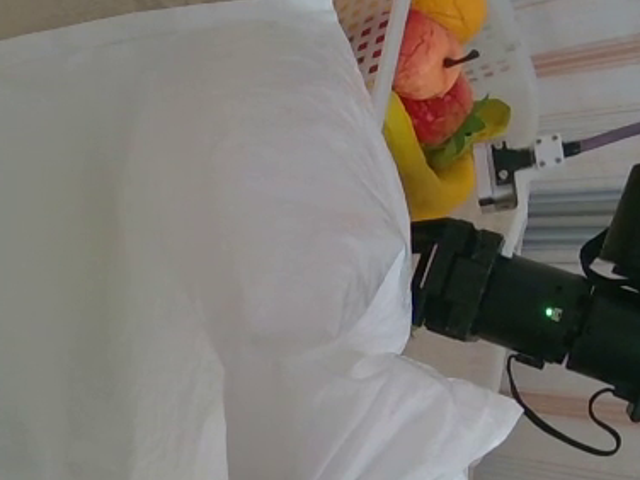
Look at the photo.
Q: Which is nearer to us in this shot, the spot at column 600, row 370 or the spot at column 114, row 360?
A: the spot at column 114, row 360
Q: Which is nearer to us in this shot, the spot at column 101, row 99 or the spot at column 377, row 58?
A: the spot at column 101, row 99
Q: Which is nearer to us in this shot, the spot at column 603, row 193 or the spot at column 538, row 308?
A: the spot at column 538, row 308
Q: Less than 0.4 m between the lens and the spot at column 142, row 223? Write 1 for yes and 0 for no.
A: 1
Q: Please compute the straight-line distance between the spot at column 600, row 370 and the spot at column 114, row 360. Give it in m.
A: 0.270 m
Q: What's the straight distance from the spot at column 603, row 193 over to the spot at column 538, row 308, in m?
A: 0.559 m
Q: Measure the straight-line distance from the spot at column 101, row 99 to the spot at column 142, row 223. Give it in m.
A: 0.062 m
